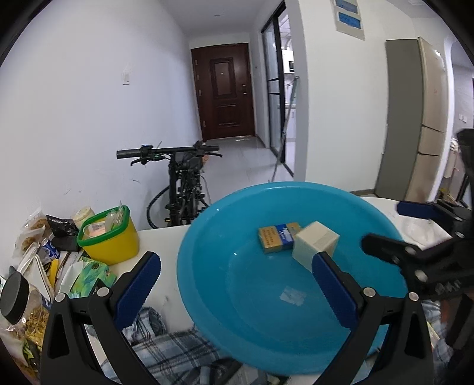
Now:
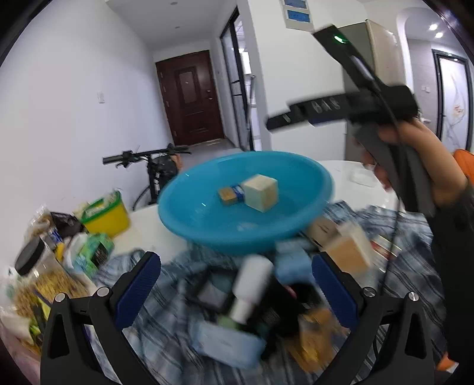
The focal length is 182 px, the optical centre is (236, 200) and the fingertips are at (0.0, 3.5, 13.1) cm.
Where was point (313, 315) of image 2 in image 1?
out of view
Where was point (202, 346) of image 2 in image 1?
out of view
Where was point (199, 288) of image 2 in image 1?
[227, 380]
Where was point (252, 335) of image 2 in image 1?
out of view
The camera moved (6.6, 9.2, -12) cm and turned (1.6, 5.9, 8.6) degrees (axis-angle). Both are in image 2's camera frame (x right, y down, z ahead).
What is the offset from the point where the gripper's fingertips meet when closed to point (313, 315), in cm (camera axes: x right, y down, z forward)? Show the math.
In image 1: out of view, so can't triangulate
Estimated depth ≈ 14.1 cm
Right of the camera ≈ 7.6 cm
Down from the camera ≈ 11.3 cm
Offset = (right, down, depth) - fingertips = (7.6, 11.3, 14.1) - (0.0, 3.5, 13.1) = (7.6, 7.8, 1.0) cm
Is that point where the fingertips would close? no
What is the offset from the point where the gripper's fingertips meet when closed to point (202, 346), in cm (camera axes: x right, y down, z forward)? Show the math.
In image 1: out of view, so can't triangulate
Estimated depth ≈ 16.6 cm
Right of the camera ≈ -4.1 cm
Down from the camera ≈ 17.8 cm
Offset = (right, down, depth) - fingertips = (-4.1, 17.8, 16.6) - (0.0, 3.5, 13.1) = (-4.1, 14.3, 3.5) cm
Is that point where the fingertips would close? no
